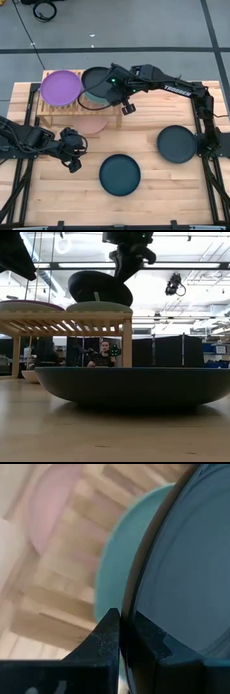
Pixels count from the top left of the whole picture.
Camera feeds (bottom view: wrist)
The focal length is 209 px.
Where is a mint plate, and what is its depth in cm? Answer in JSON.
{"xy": [115, 573], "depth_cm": 19.3}
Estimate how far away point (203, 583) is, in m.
0.136
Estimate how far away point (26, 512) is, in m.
0.317
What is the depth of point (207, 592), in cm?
14.1
